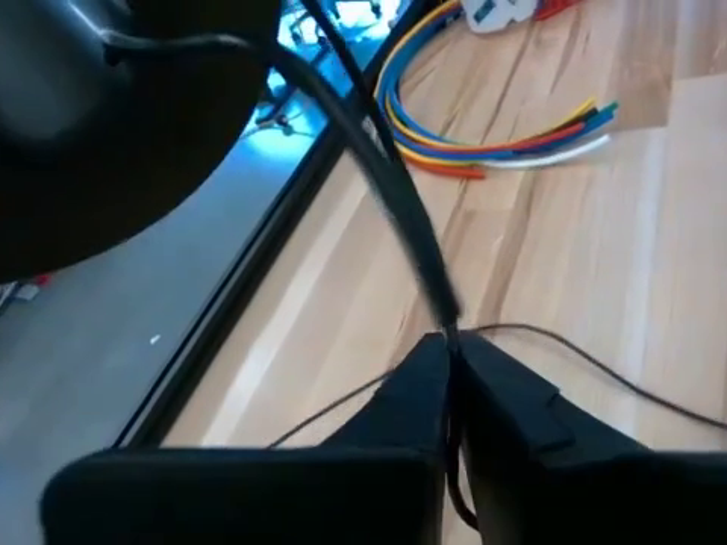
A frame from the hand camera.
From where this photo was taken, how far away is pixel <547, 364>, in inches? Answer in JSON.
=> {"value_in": 9.4}
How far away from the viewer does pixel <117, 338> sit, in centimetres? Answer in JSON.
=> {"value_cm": 202.1}
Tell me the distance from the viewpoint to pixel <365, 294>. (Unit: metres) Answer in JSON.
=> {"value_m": 0.331}
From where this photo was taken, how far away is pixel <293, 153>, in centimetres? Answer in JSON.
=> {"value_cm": 242.1}
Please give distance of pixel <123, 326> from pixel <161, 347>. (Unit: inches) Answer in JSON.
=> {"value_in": 12.6}
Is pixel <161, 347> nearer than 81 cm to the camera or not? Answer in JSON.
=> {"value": false}
